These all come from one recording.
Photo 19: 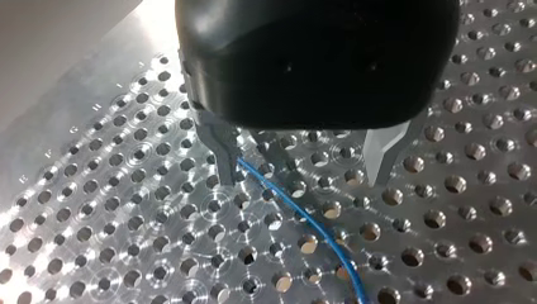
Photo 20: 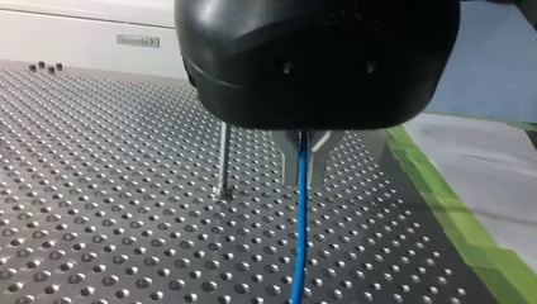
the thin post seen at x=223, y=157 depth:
33.2 centimeters
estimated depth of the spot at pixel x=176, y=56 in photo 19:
25.4 centimeters
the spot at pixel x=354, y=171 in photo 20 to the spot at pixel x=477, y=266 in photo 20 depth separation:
13.2 centimeters
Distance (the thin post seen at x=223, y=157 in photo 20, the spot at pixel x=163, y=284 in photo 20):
12.6 centimeters
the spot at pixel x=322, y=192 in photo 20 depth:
36.9 centimeters
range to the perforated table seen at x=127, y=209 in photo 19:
20.4 centimeters
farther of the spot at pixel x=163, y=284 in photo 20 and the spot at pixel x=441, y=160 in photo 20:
the spot at pixel x=441, y=160 in photo 20
